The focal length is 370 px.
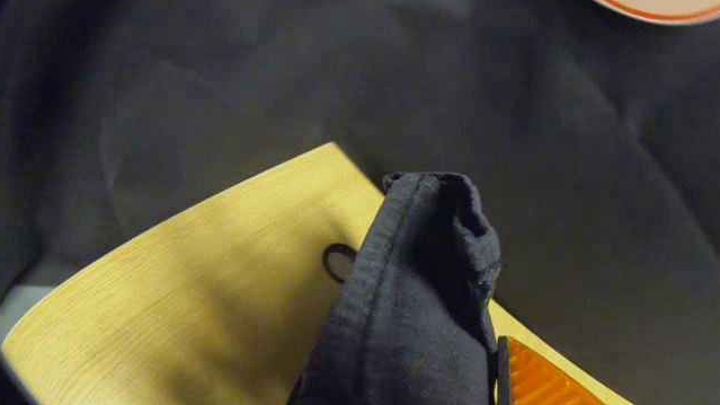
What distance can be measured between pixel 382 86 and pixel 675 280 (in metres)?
0.517

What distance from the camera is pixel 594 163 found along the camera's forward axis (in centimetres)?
34.0

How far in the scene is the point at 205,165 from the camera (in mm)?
655

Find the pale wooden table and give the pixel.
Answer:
[200, 339]

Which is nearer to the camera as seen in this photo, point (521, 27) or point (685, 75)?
point (685, 75)

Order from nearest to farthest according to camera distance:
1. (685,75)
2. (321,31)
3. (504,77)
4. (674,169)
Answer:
(685,75) < (674,169) < (504,77) < (321,31)

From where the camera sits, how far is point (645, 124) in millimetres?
276

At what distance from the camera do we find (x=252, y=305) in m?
0.325

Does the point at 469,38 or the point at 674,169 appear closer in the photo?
the point at 674,169

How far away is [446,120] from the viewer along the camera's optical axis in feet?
1.519

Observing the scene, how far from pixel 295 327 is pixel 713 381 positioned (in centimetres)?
71.8

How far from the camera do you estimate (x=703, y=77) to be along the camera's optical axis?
0.205m

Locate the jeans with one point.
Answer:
[402,361]

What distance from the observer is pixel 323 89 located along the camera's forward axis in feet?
1.798

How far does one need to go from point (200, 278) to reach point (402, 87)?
0.373 m

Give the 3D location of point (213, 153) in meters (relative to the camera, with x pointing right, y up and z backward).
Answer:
(-0.287, 0.096, -0.646)

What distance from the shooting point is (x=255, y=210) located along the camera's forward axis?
40.7 centimetres

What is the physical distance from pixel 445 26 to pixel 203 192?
1.812ft

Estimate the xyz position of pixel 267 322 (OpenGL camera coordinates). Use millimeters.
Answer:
(-96, -124, -321)
